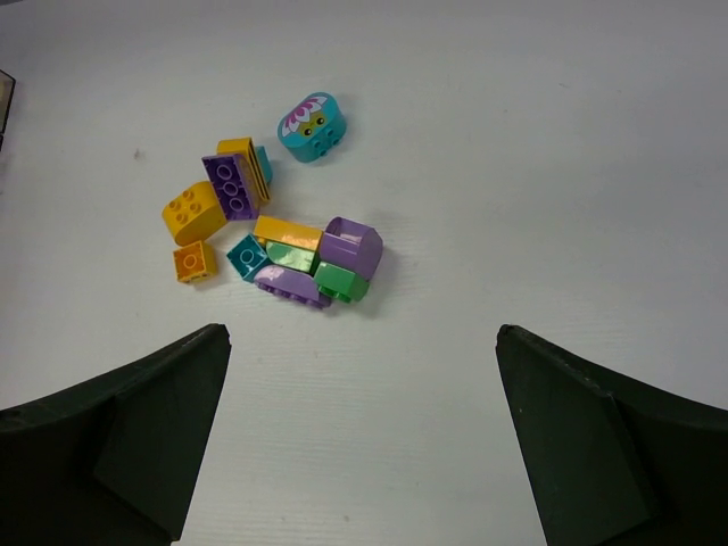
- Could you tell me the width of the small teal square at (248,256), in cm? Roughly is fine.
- Somewhere near 3 cm.
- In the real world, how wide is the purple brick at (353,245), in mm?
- Somewhere near 35 mm.
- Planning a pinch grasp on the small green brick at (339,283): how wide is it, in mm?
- 24 mm wide.
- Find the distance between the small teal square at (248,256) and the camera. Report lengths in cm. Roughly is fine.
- I'd estimate 41 cm.
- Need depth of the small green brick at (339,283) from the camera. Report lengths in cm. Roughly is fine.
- That's 35 cm.
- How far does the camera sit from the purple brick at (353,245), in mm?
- The depth is 337 mm.
